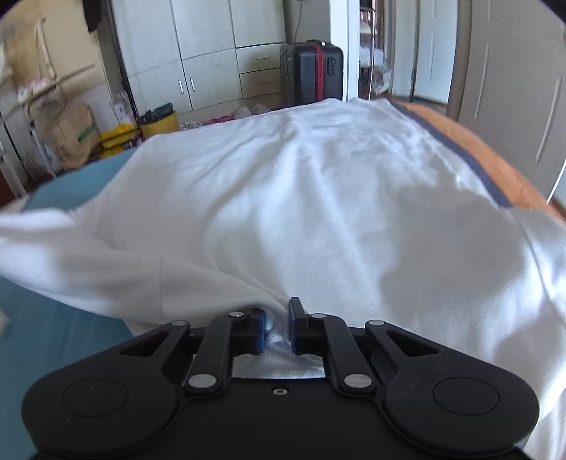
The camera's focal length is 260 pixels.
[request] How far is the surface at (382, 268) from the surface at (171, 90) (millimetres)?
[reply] 1770 millimetres
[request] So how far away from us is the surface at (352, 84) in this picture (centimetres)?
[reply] 109.0 centimetres
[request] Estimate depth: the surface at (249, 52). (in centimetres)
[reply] 140.6 centimetres
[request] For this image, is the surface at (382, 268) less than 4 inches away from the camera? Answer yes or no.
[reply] No
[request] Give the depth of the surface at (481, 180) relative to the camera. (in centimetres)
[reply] 25.7 centimetres
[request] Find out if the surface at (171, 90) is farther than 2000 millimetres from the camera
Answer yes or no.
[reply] No
